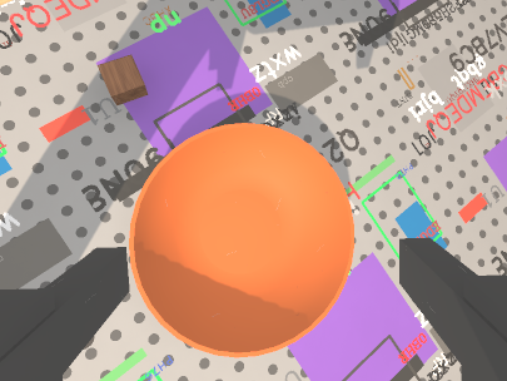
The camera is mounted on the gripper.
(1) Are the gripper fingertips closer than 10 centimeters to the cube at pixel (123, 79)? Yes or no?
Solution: No.
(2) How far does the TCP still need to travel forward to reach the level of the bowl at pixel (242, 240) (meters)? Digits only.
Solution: 0.145
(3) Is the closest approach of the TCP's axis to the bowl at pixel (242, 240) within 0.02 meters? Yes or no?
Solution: No.
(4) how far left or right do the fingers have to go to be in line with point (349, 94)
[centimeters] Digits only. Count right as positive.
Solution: +7.7
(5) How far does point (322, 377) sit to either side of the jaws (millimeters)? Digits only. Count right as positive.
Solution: +45
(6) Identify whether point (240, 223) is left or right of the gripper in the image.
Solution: left
